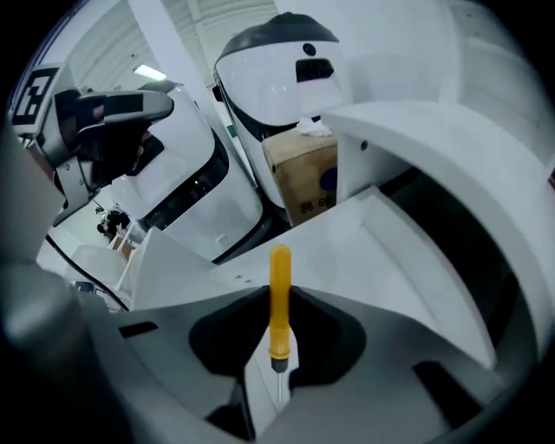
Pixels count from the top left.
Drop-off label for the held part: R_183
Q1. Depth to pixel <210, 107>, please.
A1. 84.8 cm

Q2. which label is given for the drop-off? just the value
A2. R_183

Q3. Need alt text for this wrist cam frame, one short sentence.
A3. A gripper holds a yellow-handled tool above white furniture, with large white machines behind.

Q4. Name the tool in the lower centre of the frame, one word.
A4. Screwdriver

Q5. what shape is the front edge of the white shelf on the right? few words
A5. Curved, like an arc

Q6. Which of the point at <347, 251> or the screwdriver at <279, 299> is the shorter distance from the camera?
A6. the screwdriver

